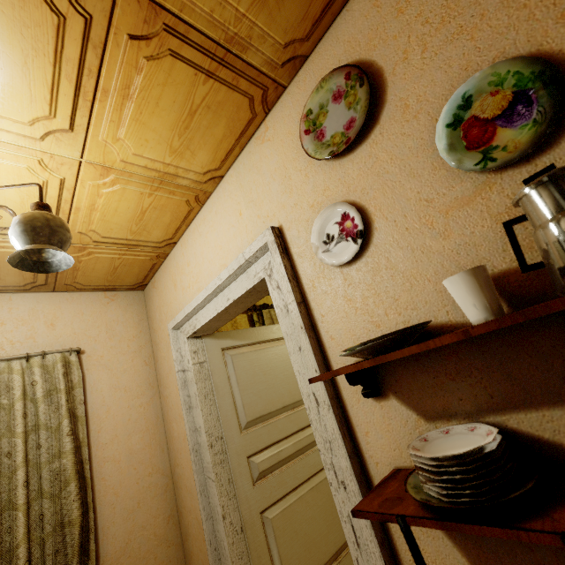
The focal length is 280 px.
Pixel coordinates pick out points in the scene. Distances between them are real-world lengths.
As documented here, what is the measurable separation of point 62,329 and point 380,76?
2.97 metres

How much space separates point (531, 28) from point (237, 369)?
7.99ft

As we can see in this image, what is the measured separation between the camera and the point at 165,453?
2.57 m

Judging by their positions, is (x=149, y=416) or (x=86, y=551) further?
(x=149, y=416)

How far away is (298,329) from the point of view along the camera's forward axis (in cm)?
131

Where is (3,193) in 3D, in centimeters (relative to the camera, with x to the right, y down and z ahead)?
(-151, -48, 153)

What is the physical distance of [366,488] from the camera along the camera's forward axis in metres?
1.10

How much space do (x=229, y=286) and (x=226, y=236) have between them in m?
0.34

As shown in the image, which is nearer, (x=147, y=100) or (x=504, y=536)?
(x=504, y=536)

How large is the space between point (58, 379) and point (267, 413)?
1.67 meters

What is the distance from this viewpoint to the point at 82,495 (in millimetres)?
2031

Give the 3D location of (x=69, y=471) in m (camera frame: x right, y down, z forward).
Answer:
(-1.53, 1.36, 2.02)

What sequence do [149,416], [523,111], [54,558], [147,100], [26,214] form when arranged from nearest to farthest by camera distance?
[523,111] < [26,214] < [147,100] < [54,558] < [149,416]

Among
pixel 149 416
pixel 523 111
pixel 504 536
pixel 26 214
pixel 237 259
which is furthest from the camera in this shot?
pixel 149 416

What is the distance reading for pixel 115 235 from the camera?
6.94ft

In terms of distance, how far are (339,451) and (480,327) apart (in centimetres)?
82

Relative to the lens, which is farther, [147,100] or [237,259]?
[237,259]

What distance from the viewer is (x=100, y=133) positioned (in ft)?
4.55

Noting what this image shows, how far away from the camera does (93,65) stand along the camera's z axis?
113cm

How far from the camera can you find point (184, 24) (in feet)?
3.60

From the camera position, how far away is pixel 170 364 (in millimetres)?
2551

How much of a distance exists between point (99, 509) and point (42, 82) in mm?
2753

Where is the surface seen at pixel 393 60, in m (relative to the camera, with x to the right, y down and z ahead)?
(0.41, -0.83, 1.05)
